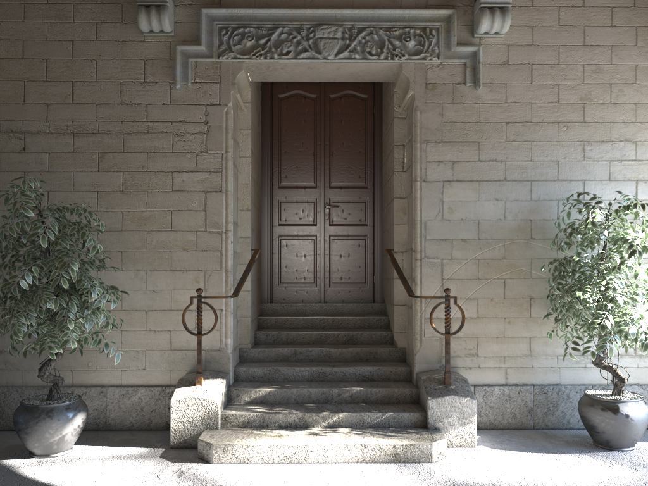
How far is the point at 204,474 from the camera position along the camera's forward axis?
2.99m

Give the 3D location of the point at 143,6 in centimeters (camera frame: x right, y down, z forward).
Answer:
(-119, -173, 370)

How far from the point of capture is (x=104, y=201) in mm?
3856

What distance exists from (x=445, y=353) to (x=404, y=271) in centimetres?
88

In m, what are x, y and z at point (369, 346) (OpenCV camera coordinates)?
(0.36, 0.60, 4.35)

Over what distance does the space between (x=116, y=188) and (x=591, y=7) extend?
11.6ft

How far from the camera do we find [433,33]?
386cm

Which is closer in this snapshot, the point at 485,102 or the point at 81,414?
the point at 81,414

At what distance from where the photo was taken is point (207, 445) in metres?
3.19

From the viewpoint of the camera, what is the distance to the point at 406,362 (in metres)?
4.22

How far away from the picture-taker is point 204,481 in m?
2.90

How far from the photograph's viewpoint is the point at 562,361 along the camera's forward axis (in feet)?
12.7

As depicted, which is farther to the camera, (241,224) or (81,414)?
(241,224)

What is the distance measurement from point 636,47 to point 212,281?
132 inches

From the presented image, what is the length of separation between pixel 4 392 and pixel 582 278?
405 cm

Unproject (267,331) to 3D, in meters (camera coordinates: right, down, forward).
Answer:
(-0.45, 0.50, 4.49)

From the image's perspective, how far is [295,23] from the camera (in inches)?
152

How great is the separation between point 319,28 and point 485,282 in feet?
6.85

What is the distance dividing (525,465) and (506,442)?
0.44m

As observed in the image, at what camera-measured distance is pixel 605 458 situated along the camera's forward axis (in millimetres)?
3257
